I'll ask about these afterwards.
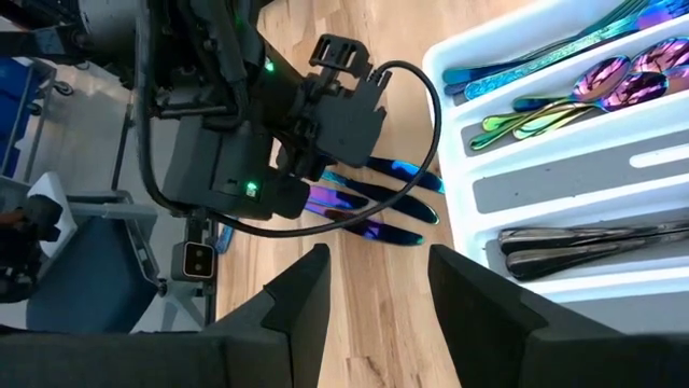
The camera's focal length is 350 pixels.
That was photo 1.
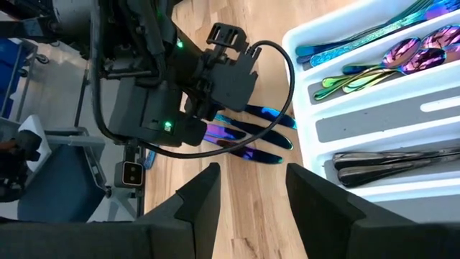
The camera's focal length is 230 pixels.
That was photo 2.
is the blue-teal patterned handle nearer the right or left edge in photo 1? right
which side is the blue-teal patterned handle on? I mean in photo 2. right
